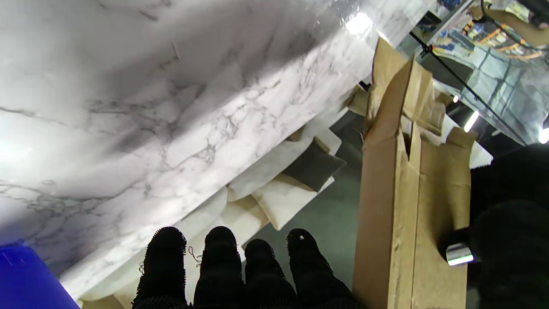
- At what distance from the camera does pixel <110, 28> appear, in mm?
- 98 millimeters
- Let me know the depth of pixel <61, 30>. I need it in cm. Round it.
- 9 centimeters
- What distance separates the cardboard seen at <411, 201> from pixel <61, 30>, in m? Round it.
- 0.20 meters
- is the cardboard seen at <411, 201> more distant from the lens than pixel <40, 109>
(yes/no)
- yes
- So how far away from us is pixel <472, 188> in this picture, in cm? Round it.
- 20 centimeters
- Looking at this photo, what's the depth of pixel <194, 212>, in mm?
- 695 millimeters
